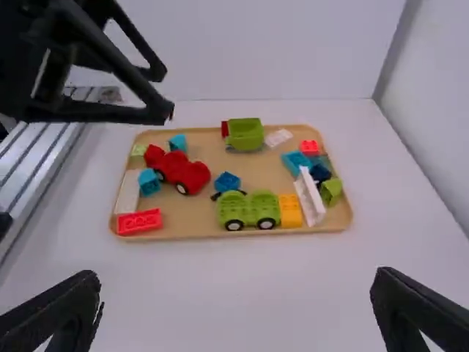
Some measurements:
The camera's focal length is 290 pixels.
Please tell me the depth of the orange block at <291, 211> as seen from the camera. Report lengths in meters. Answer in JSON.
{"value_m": 0.442}
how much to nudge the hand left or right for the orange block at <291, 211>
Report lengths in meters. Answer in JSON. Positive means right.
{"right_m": 0.084}
